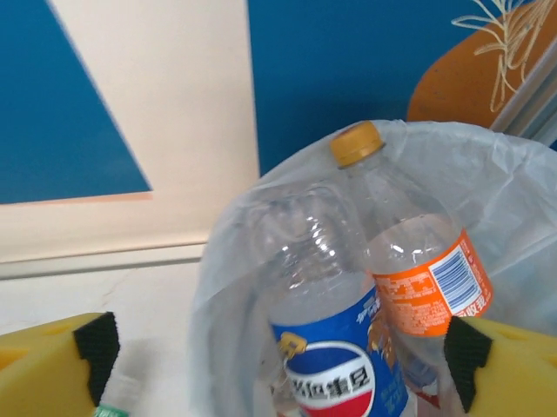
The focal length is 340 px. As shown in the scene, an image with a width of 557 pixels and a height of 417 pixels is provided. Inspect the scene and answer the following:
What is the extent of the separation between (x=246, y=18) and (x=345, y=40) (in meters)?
0.075

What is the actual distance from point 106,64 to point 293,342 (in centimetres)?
23.2

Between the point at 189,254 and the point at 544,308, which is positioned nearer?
the point at 544,308

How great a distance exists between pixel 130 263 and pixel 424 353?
1.304ft

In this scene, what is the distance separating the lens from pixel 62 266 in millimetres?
477

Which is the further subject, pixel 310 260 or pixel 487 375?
pixel 310 260

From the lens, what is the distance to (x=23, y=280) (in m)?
0.467

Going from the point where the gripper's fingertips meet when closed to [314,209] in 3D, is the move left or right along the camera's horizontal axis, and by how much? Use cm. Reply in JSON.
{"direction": "right", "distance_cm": 2.0}

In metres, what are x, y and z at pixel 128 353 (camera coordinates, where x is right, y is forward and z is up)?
(-0.182, 0.417, -0.178)

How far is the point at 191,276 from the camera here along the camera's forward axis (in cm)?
46.8

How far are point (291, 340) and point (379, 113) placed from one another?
0.773 ft

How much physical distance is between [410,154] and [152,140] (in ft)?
0.741

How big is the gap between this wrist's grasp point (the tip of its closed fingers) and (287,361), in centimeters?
10.3

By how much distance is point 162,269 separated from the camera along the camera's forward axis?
0.474 metres

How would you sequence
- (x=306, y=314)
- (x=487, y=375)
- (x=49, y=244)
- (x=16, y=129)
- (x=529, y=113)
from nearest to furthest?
(x=487, y=375) < (x=306, y=314) < (x=16, y=129) < (x=529, y=113) < (x=49, y=244)

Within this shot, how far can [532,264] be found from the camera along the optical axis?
0.245 meters

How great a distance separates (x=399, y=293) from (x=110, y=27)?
25.2 centimetres

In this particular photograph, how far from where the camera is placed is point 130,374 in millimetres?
405

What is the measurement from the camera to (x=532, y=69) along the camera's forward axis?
0.990 feet

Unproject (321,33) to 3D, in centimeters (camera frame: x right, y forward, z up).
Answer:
(3.3, 24.8, 12.8)

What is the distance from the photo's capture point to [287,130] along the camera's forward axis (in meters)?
0.328

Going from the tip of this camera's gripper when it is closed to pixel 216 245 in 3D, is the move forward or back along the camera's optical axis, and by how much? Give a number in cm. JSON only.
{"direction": "forward", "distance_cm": 9.0}

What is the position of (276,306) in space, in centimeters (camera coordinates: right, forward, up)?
(0.0, 18.6, -5.3)

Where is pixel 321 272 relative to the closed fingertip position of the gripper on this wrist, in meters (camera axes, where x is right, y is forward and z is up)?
(0.023, 0.090, -0.001)

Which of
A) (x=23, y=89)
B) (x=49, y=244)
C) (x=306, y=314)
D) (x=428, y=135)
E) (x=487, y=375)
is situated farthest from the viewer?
(x=49, y=244)

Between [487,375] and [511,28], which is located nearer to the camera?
[487,375]

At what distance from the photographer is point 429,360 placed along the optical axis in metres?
0.229
